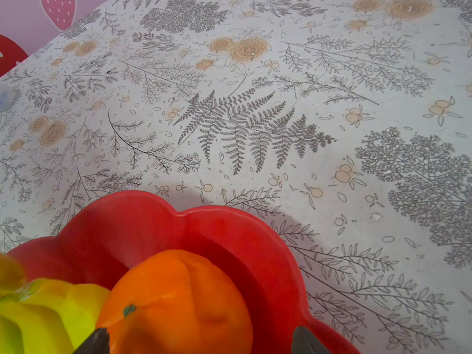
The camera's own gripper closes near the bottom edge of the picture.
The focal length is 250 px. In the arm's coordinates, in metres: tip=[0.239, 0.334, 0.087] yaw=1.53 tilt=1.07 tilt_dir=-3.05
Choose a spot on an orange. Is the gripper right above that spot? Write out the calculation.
Orange: pixel (174, 315)
Where the gripper would land: (204, 345)
Offset right in the picture ≈ -0.012 m
Offset up in the picture ≈ 0.011 m
Picture right, in the arm's axes = (cos(yaw), sin(yaw)) = (cos(1.53), sin(1.53)) = (0.041, 0.999)
Picture up, in the arm's axes = (-sin(yaw), cos(yaw)) = (-0.999, 0.041)
Move = offset right * picture right + offset up * picture up = -0.012 * (0.041, 0.999) + 0.011 * (-0.999, 0.041) = (-0.011, -0.012) m
Target = tip + move = (0.239, 0.334) + (-0.011, -0.012) = (0.228, 0.322) m
Distance to move = sqrt((-0.011)^2 + (-0.012)^2) = 0.016 m
Lined up (within 0.02 m)? 0.016 < 0.02, so yes
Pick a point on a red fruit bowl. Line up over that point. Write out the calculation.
Red fruit bowl: pixel (130, 225)
Where the gripper would land: (204, 345)
Offset right in the picture ≈ -0.056 m
Offset up in the picture ≈ 0.072 m
Picture right, in the arm's axes = (cos(yaw), sin(yaw)) = (cos(1.53), sin(1.53)) = (0.041, 0.999)
Picture up, in the arm's axes = (-sin(yaw), cos(yaw)) = (-0.999, 0.041)
Move = offset right * picture right + offset up * picture up = -0.056 * (0.041, 0.999) + 0.072 * (-0.999, 0.041) = (-0.074, -0.053) m
Target = tip + move = (0.239, 0.334) + (-0.074, -0.053) = (0.165, 0.281) m
Distance to move = sqrt((-0.074)^2 + (-0.053)^2) = 0.091 m
Lined up already (within 0.02 m)? 0.091 >= 0.02, so no
